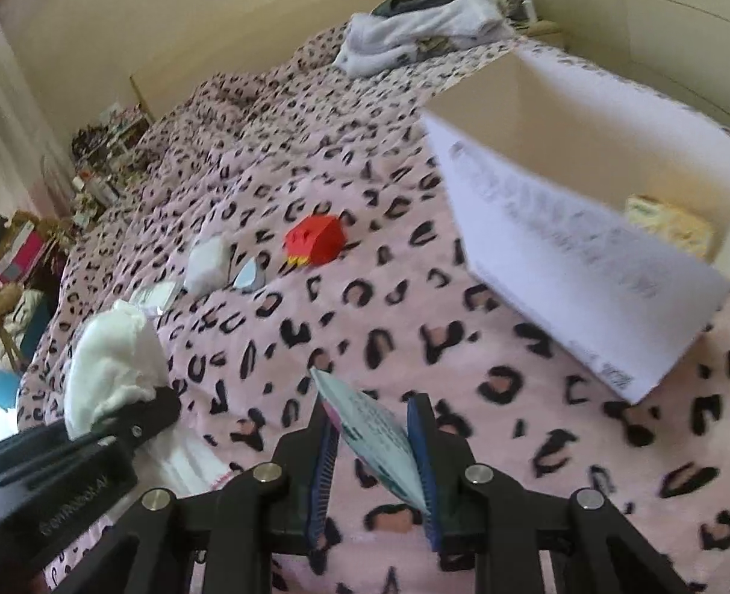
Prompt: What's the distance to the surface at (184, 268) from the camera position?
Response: Approximately 0.571 m

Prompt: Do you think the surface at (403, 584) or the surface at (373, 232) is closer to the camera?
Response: The surface at (403, 584)

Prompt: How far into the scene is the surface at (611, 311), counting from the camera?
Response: Approximately 0.171 m

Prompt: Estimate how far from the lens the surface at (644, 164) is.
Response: Approximately 0.173 m

